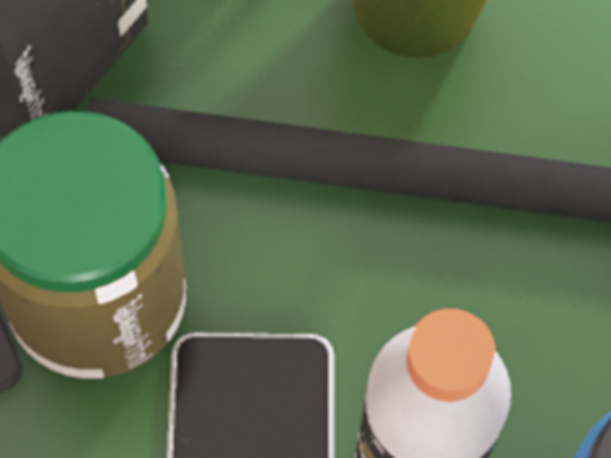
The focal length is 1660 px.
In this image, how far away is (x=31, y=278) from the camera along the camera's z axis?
630 mm

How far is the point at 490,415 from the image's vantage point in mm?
602

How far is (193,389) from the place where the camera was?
71.6cm

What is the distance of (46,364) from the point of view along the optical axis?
0.718 meters

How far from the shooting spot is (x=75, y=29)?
728 millimetres

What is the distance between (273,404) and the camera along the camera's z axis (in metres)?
0.714

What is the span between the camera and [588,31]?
2.632 ft

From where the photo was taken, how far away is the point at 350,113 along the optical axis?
2.563 ft

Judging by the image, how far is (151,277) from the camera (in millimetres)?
652
